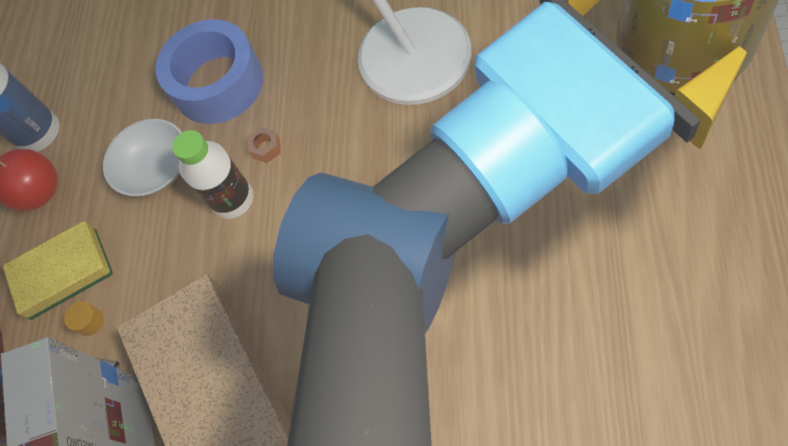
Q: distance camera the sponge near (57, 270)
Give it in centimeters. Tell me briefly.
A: About 74.6 cm.
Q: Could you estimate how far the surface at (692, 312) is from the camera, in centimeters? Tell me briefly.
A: The depth is 65.6 cm.
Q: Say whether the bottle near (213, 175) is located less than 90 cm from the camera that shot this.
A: Yes
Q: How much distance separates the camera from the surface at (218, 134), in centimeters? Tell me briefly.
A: Estimated at 81.5 cm.
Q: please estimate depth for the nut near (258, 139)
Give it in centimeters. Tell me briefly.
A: The depth is 79.4 cm.
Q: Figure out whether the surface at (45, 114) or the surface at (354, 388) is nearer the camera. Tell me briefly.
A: Looks like the surface at (354, 388).
